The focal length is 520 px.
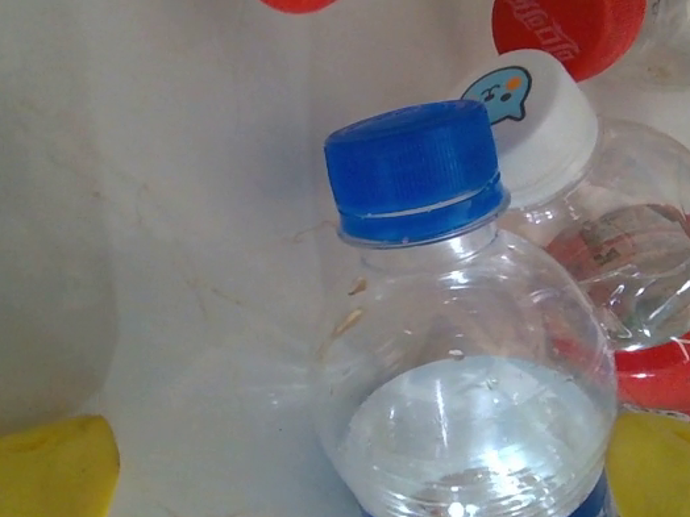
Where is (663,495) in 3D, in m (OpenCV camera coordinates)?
(0.048, 0.036, 0.078)

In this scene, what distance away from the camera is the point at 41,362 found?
87 mm

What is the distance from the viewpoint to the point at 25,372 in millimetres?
86

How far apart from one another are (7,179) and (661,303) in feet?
0.475

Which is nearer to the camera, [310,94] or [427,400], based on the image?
[427,400]

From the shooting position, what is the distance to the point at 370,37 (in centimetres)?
11.9

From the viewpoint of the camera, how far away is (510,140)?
0.094m

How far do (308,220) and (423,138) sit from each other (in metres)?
0.047

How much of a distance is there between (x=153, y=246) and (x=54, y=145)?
0.023 metres

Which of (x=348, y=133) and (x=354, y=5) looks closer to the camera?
(x=348, y=133)

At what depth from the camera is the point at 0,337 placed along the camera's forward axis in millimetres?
82

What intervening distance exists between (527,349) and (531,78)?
51 mm

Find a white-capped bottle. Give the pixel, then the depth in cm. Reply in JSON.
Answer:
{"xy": [614, 237], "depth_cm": 12.6}

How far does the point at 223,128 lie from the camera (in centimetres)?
10.0

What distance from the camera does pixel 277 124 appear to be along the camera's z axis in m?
0.108

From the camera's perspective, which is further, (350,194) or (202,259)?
(202,259)

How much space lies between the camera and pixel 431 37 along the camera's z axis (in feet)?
0.431

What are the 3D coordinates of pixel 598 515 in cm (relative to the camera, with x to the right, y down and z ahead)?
(4.7, 4.8, 9.6)
